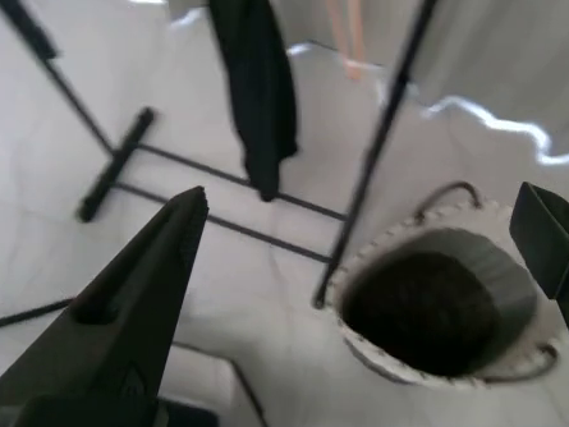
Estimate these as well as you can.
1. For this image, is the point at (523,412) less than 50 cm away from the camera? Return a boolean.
False
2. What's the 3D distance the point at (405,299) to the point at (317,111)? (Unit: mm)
679 mm
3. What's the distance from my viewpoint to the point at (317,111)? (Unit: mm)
1391 mm
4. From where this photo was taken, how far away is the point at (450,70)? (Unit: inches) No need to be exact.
49 in
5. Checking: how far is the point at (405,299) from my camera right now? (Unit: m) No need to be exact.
1.14 m
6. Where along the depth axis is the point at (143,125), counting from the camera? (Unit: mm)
1344 mm
